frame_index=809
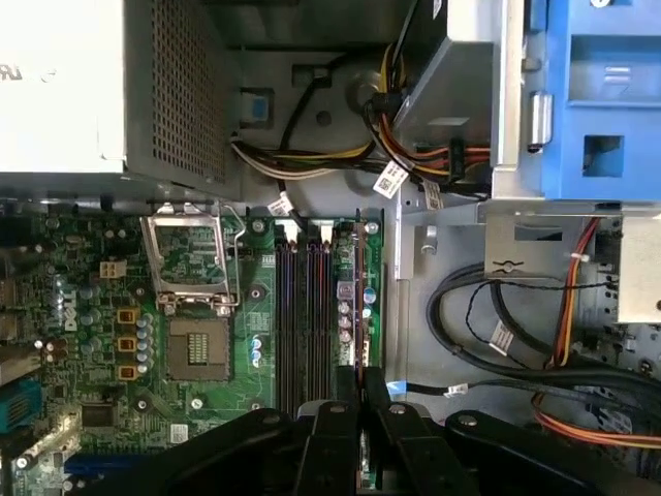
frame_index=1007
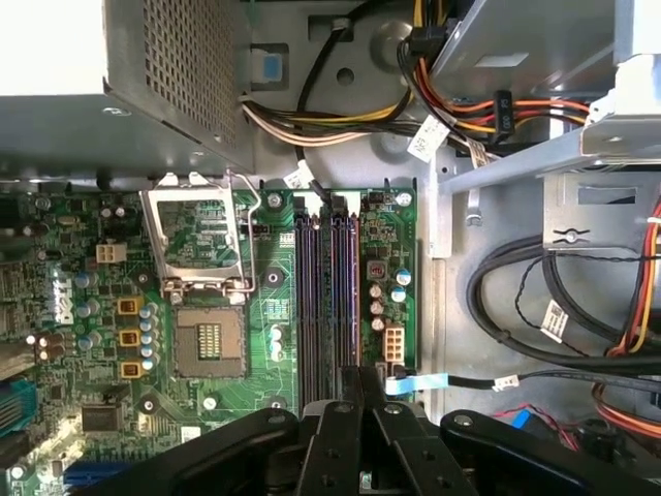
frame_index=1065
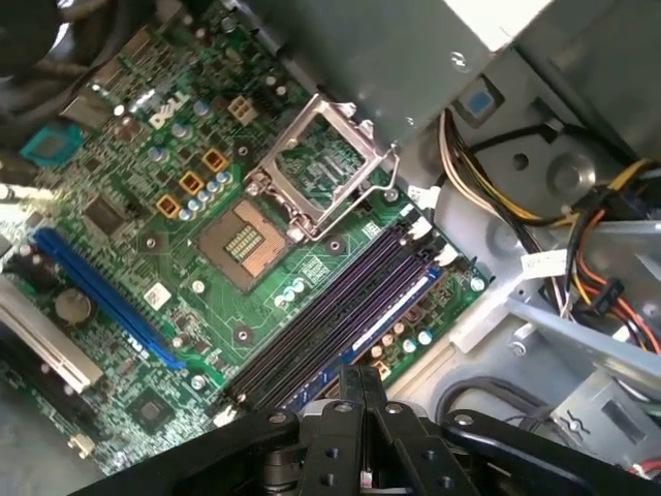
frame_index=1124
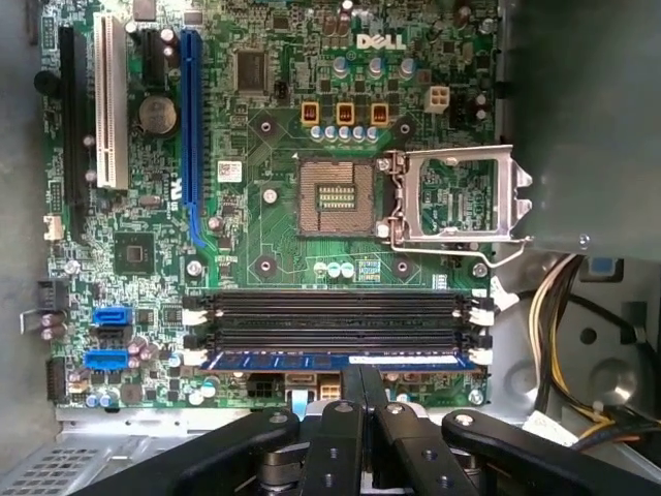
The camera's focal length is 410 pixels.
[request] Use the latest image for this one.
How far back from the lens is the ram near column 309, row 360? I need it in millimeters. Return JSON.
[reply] {"estimate_mm": 207}
